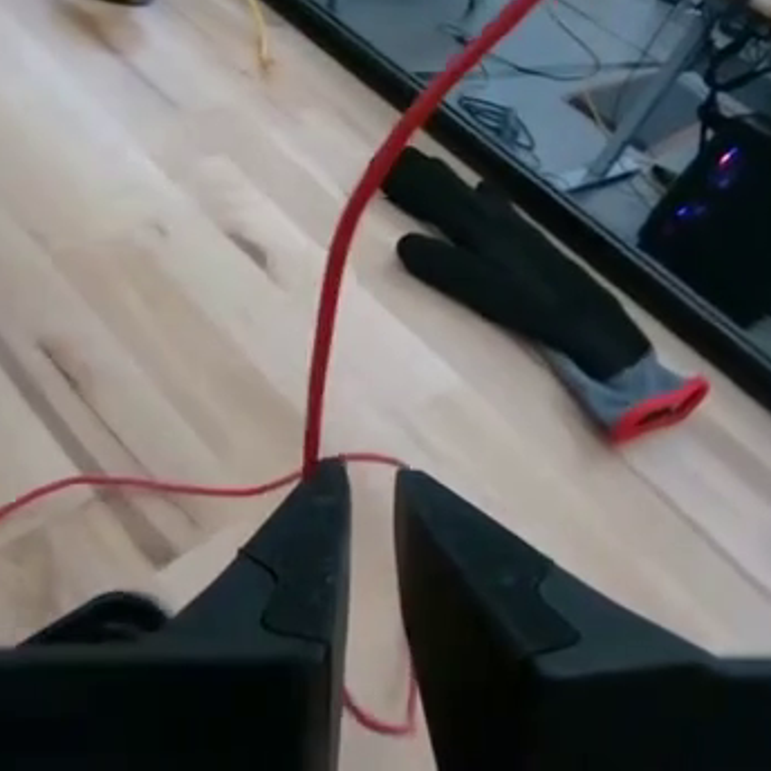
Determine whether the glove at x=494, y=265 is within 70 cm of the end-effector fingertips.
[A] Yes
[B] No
A
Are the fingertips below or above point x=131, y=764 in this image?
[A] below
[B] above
B
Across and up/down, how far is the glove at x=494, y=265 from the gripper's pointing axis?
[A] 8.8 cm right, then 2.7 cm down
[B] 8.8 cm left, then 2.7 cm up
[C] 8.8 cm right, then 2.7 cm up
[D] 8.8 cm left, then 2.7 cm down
A
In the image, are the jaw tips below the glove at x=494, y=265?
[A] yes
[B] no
A
